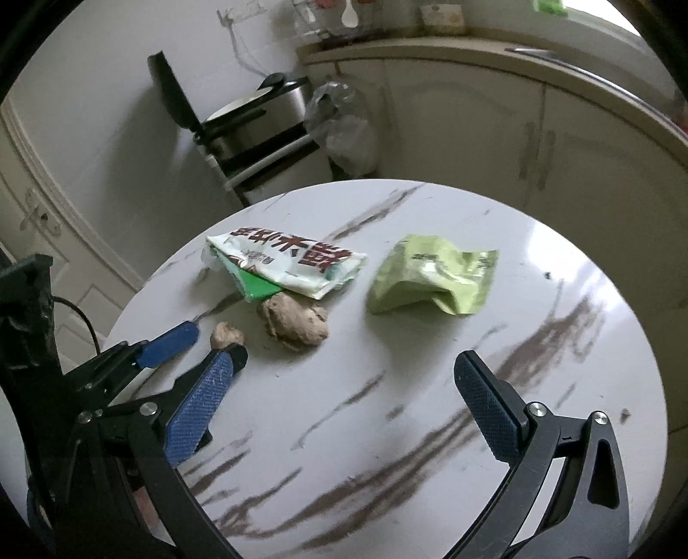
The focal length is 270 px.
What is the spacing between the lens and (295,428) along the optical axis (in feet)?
0.444

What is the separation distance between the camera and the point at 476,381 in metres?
0.085

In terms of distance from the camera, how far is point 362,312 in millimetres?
170

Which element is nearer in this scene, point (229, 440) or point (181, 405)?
point (181, 405)

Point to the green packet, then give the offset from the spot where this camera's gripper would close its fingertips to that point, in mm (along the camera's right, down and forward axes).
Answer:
(429,275), offset (48, -37, 12)

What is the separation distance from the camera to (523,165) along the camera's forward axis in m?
0.413

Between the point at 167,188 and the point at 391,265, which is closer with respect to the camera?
the point at 391,265

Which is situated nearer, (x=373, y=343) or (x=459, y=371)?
(x=459, y=371)

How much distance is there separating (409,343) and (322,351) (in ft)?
0.175

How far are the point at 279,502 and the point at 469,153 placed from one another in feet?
2.212

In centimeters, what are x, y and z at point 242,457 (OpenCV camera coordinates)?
(-6.1, 11.3, 13.0)

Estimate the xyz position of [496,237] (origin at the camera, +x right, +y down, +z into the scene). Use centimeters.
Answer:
(11.8, -3.0, 17.4)

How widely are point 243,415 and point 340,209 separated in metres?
0.187

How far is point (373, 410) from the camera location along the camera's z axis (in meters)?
0.132

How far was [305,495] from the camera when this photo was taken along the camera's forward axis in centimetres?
10.9

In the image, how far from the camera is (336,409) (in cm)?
13.8

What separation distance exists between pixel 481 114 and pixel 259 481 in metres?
0.643

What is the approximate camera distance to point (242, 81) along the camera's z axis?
0.693 meters
